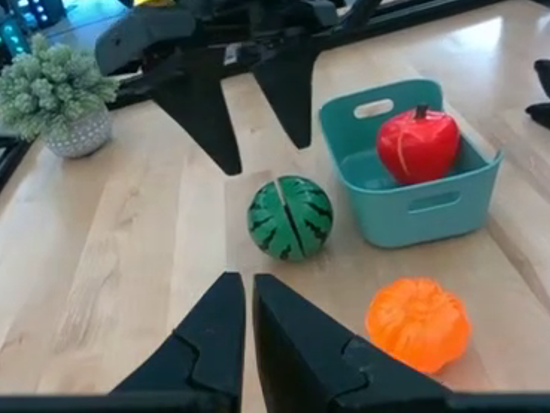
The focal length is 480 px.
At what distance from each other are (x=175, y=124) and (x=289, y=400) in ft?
1.899

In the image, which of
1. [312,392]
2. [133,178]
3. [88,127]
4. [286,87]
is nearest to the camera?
[312,392]

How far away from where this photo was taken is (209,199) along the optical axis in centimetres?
46.5

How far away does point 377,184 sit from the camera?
16.74 inches

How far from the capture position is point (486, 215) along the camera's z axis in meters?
0.353

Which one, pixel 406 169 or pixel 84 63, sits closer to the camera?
pixel 406 169

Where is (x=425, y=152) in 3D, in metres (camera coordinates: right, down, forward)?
(0.109, -0.040, 0.376)

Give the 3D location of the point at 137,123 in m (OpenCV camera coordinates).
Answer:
(-0.193, -0.117, 0.658)

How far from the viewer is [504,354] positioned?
27.9 centimetres

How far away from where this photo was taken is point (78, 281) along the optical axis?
0.405 m

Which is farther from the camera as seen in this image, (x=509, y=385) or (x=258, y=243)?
(x=258, y=243)

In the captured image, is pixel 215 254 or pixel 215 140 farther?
pixel 215 254

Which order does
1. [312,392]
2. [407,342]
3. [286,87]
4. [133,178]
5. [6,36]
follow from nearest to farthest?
[312,392], [407,342], [286,87], [133,178], [6,36]

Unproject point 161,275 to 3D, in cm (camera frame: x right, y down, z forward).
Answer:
(-9.4, 5.7, 39.0)

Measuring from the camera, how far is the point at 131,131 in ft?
2.099

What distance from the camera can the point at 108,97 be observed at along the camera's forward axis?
582mm

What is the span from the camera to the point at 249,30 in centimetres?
30.1

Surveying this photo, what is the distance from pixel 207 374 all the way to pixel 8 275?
1.470ft

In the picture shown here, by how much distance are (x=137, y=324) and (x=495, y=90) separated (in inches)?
16.23

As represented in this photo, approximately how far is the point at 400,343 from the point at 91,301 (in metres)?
0.245

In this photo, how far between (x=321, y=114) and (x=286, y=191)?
11.7 cm

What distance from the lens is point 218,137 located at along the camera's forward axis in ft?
0.943

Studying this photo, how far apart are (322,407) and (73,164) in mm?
602
